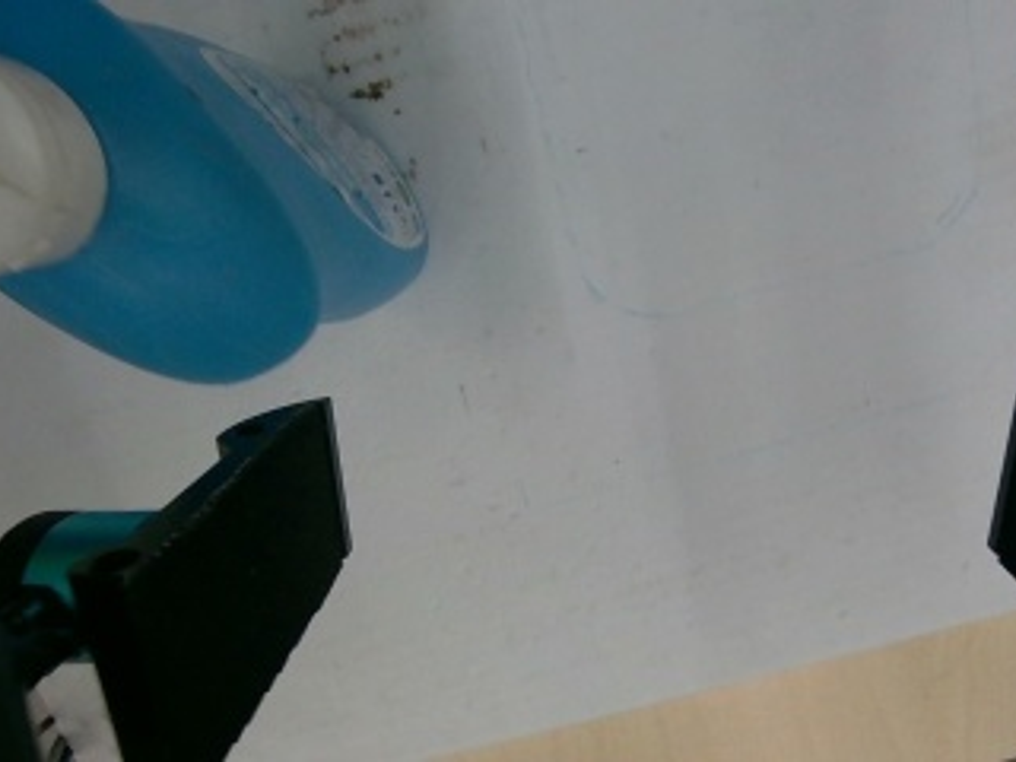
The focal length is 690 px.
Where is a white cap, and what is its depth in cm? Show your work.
Location: (11, 150)
Endpoints: (14, 61), (14, 271)
Size in pixels = 271 − 61 = 210 px
Real size ≈ 3.0 cm
Distance from the camera = focal length × real size / size in pixels = 690 × 3.0 / 210 = 9.9 cm
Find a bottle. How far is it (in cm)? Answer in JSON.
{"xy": [157, 192], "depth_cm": 11.8}
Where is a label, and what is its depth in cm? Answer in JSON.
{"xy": [398, 220], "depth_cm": 24.0}
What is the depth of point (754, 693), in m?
0.37
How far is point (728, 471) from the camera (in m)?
0.32
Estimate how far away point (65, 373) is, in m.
0.29
